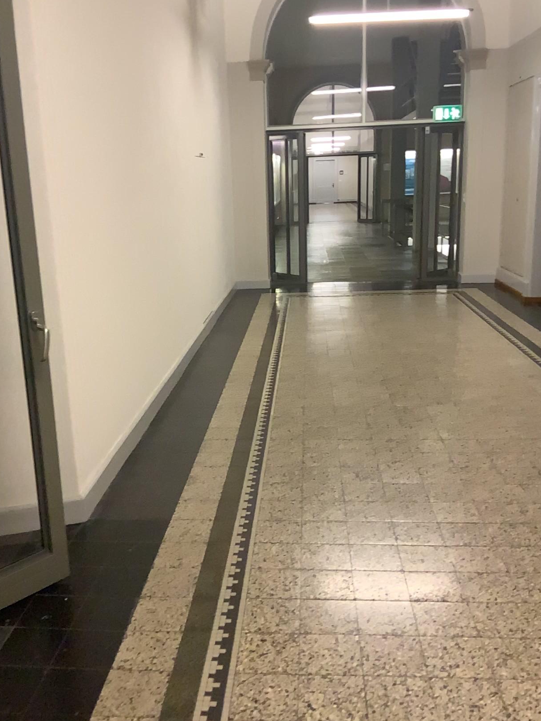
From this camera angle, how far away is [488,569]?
280cm

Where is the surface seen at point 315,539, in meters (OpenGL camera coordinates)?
(0.19, -0.76, -3.05)

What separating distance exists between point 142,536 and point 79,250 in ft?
4.47

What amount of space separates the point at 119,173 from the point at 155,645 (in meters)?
2.69

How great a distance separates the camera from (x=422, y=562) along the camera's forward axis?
285 centimetres

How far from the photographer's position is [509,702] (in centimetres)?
212

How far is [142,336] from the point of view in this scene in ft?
15.0

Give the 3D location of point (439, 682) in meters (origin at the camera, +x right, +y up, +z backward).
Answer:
(0.51, -0.98, -2.20)

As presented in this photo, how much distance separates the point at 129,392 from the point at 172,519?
4.04 feet

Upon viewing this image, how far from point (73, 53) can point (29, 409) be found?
1.74m

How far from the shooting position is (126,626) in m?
2.48

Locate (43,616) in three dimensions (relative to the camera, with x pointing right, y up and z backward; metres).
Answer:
(-0.81, -0.91, -2.54)

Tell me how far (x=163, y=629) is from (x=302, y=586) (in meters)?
0.56

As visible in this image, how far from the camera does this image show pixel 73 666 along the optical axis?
2.28m

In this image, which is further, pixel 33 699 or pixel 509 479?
pixel 509 479

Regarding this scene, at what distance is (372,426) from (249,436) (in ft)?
2.50

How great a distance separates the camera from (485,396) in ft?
16.0

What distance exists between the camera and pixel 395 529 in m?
3.12

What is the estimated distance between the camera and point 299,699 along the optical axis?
7.01ft
